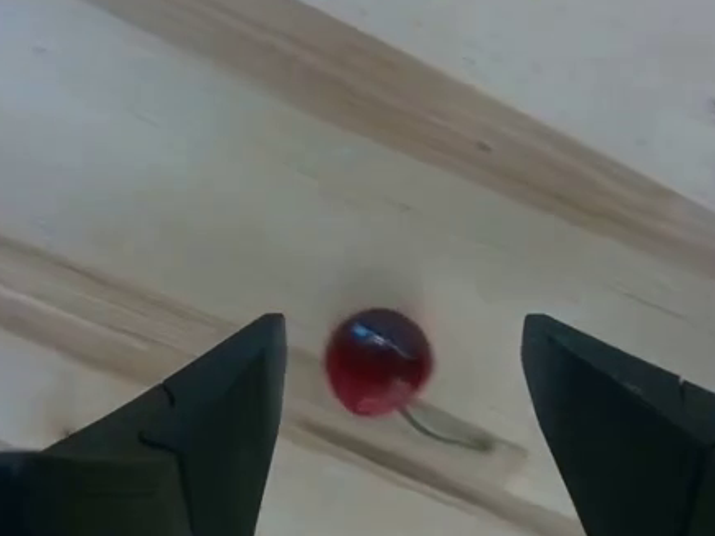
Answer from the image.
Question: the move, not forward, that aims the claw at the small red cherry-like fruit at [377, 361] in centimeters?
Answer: left: 0.8, then down: 0.7

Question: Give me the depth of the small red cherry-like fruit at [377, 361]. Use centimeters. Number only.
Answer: 11.4

